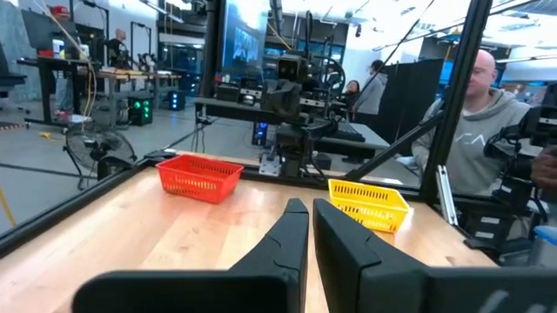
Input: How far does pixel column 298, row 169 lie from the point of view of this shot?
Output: About 729 mm.
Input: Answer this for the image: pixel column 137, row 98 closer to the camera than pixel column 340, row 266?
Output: No.
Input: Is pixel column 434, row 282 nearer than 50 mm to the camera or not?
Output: Yes.
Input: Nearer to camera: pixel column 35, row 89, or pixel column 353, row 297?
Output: Pixel column 353, row 297.
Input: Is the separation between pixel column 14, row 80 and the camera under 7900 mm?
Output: Yes.
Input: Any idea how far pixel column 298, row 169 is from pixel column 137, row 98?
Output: About 4424 mm.
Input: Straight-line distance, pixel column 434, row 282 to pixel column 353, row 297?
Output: About 33 mm.
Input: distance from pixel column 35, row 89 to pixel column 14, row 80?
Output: About 253 mm.
